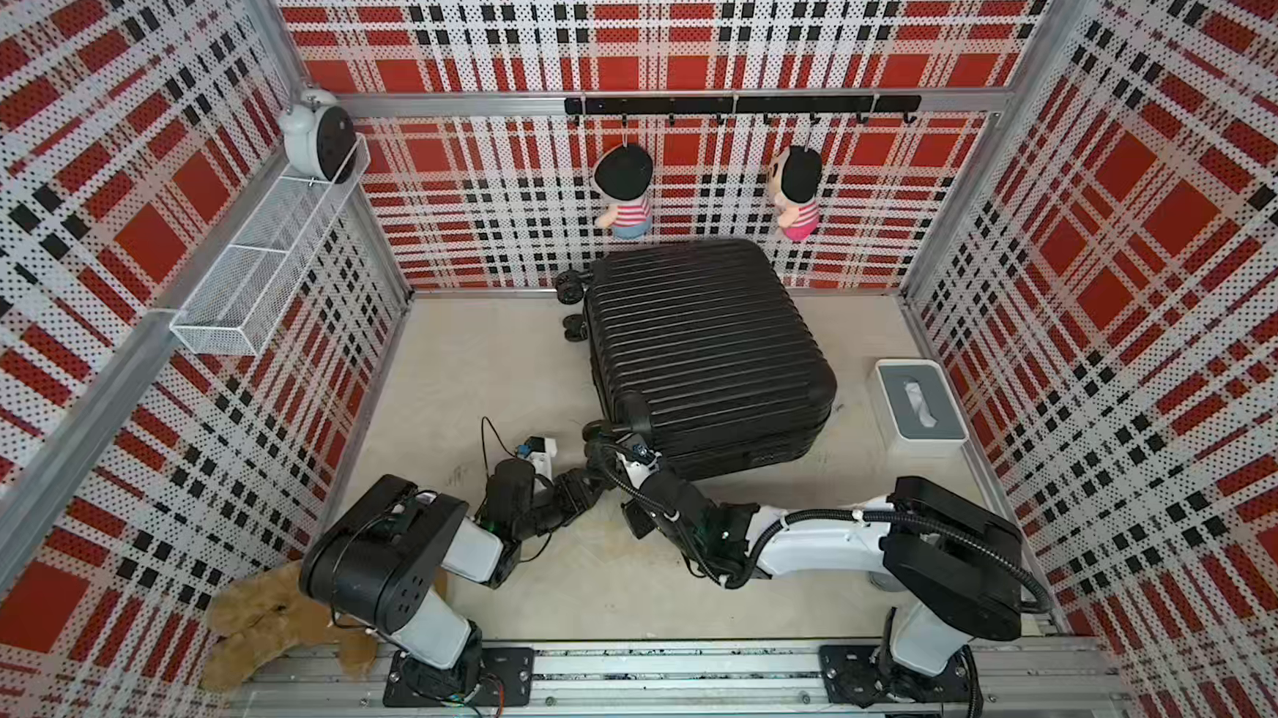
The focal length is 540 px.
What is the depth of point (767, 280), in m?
0.984
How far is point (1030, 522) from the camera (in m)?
0.920
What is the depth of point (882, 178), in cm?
106.2
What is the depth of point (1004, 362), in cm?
97.4
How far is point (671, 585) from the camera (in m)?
0.834
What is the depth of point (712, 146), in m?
1.013
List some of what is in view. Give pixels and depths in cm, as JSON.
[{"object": "aluminium base rail", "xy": [534, 702], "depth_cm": 74.4}, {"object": "white tissue box", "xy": [916, 407], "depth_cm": 97.9}, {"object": "white round alarm clock", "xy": [319, 135], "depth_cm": 79.4}, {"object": "white wire mesh shelf", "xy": [238, 309], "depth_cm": 69.7}, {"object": "plush doll pink outfit", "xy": [795, 173], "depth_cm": 96.3}, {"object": "plush doll blue shorts", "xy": [622, 172], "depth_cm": 94.1}]
